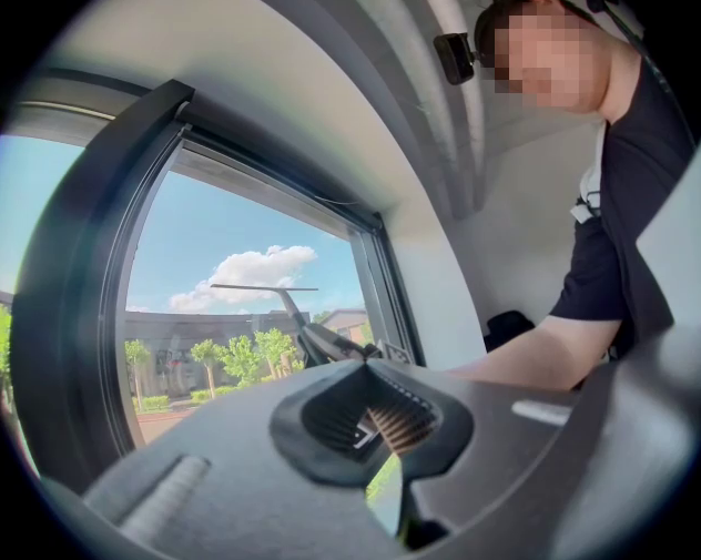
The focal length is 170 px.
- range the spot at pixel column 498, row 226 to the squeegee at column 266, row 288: 174 centimeters
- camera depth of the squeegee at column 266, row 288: 44 centimeters
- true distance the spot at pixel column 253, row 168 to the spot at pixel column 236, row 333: 39 centimeters
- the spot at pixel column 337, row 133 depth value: 39 centimeters
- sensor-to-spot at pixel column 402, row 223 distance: 73 centimeters
